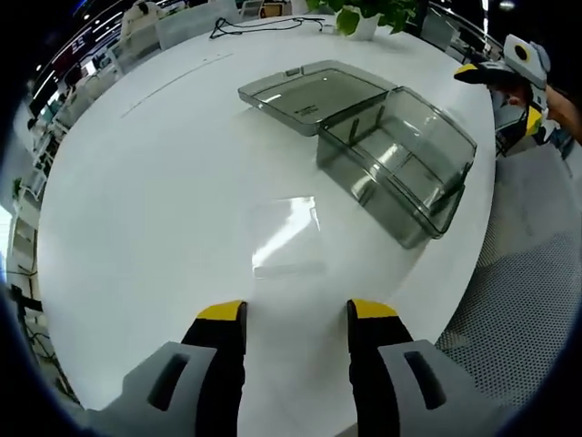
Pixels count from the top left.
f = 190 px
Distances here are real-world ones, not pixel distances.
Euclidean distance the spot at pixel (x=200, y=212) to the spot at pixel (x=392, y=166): 7.1 inches
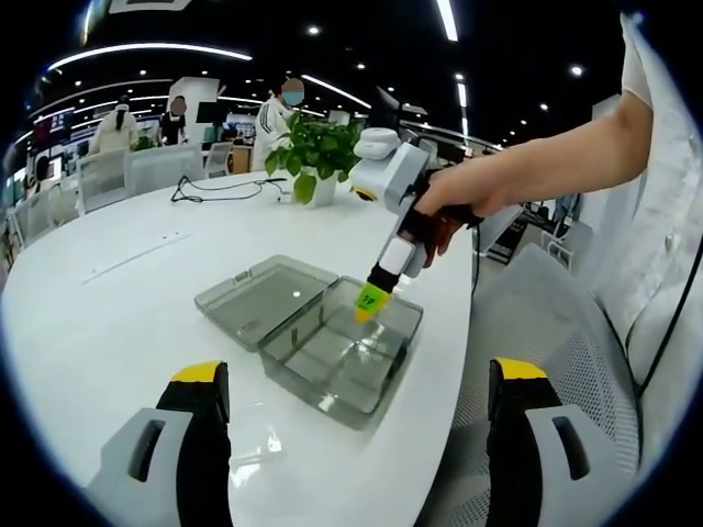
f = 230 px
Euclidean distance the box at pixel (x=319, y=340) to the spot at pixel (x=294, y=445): 5.0 inches
